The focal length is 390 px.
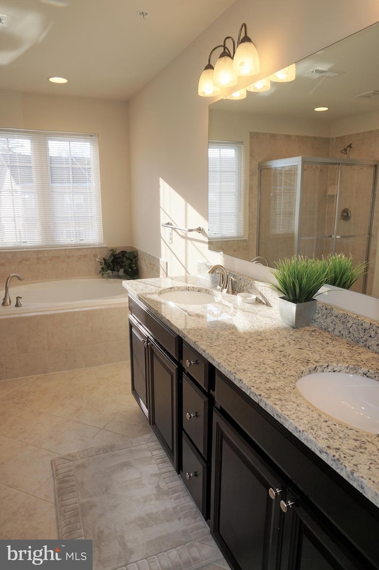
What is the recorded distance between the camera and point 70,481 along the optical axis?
2.02 metres

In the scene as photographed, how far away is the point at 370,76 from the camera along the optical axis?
1382 mm

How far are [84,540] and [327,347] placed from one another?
1314 mm

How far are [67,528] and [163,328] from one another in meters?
0.98

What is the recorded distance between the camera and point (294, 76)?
1.75 meters

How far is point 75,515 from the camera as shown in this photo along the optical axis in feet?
5.92

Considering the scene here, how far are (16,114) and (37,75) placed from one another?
2.40ft

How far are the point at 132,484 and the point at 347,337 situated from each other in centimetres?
132

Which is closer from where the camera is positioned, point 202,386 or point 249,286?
point 202,386

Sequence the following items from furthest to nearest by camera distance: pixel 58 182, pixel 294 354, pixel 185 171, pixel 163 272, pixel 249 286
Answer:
pixel 58 182 > pixel 163 272 > pixel 185 171 > pixel 249 286 > pixel 294 354

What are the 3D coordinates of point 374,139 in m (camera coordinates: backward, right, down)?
(-1.40, 0.67, -0.52)

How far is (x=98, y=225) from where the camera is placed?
4551mm

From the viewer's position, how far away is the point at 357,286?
5.03ft

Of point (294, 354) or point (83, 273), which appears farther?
point (83, 273)

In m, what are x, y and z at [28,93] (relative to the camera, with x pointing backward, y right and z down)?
(-3.93, -1.63, -1.93)

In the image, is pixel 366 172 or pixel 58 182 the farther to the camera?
pixel 58 182

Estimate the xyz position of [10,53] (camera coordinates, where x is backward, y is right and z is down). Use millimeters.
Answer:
(-2869, -1324, -1707)

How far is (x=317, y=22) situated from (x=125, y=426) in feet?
7.79

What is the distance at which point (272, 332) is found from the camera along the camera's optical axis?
1608mm

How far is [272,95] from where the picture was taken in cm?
192

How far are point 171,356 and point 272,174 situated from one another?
1.03 metres

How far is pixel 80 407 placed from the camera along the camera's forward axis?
2744mm

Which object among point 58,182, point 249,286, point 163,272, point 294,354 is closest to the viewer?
point 294,354
